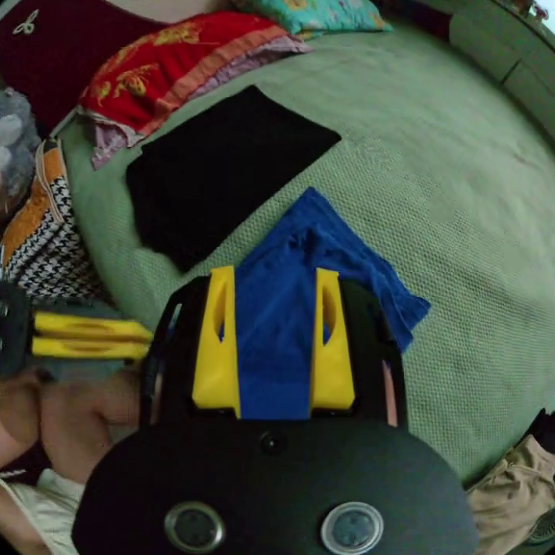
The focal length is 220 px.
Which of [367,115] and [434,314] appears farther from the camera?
[367,115]

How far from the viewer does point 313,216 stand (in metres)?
0.31

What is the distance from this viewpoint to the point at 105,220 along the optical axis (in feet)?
1.16

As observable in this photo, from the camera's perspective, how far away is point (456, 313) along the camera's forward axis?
0.894 feet

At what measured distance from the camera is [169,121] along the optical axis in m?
0.38

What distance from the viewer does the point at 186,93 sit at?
381 mm

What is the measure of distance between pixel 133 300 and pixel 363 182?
1.418ft

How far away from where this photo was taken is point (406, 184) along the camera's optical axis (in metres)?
0.31

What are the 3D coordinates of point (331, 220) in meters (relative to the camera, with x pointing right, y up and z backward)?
(0.078, 0.084, -0.307)

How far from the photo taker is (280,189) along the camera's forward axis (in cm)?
32.3

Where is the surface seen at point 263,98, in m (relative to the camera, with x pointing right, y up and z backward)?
(-0.031, 0.361, -0.357)

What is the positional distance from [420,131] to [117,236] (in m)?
0.64

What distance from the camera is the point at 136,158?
34.5cm

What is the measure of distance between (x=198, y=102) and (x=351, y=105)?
341 mm

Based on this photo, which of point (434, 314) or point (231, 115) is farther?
point (231, 115)

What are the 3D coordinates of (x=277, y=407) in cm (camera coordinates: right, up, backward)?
(-0.1, -17.8, -26.9)

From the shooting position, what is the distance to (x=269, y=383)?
0.906 ft

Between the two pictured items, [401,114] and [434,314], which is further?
[401,114]

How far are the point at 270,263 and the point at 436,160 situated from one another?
38.1 centimetres

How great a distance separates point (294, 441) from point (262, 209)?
312 mm

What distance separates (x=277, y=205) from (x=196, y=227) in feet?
0.43
